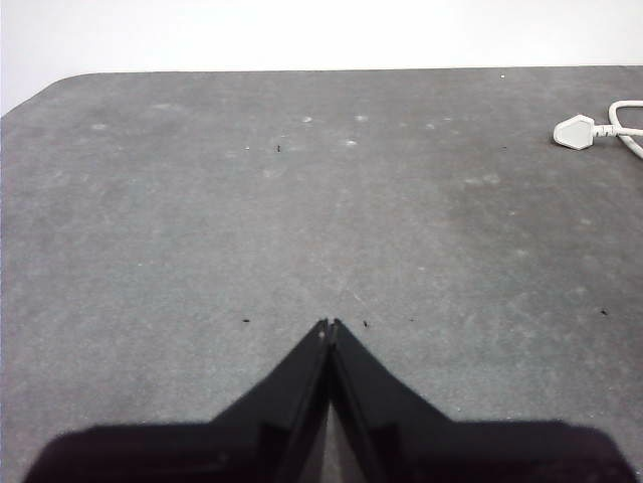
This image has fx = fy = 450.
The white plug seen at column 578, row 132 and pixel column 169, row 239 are 407 mm apart.
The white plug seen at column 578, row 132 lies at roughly 465 mm from the camera.
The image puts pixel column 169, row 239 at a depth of 346 mm.
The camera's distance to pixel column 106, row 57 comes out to 676 mm.
